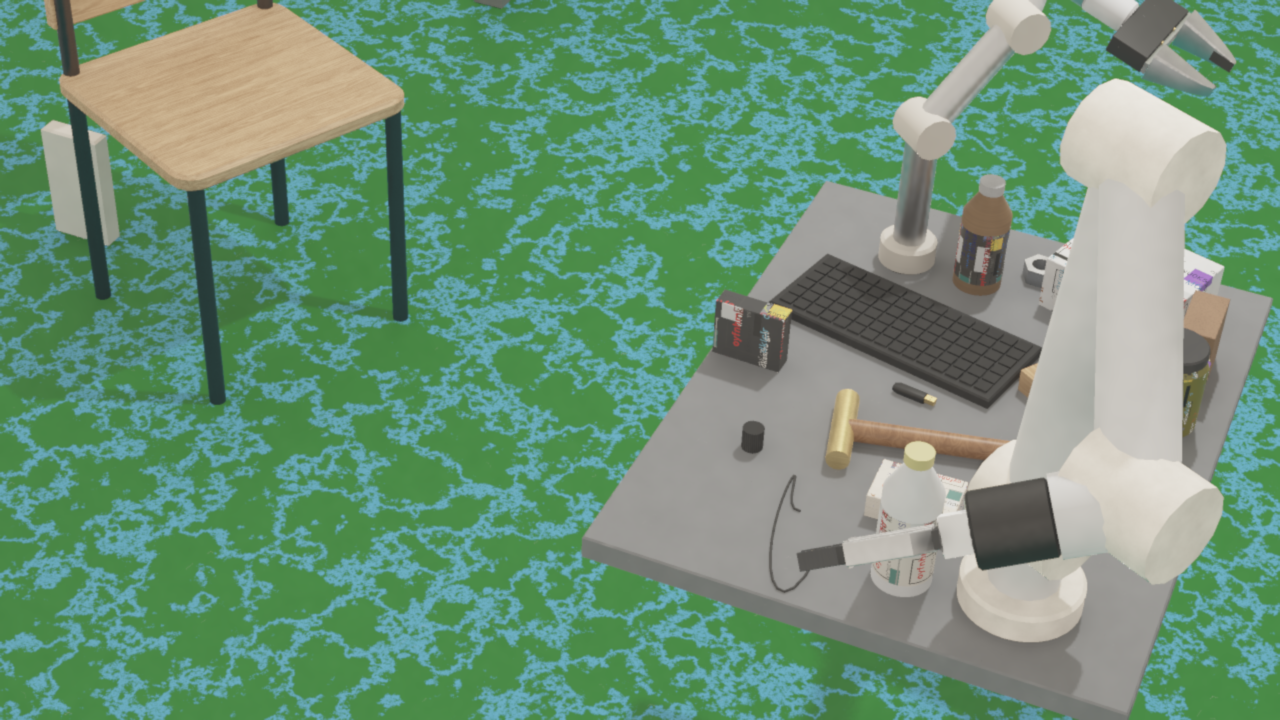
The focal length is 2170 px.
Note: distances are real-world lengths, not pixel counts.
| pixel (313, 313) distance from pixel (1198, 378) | 1.92 meters. |
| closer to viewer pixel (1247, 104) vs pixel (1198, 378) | Pixel (1198, 378). |
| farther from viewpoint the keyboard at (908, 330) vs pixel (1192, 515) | The keyboard at (908, 330). |
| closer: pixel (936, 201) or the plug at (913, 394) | The plug at (913, 394). |
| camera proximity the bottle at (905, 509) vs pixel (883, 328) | The bottle at (905, 509). |
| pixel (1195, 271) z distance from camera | 2.57 meters. |
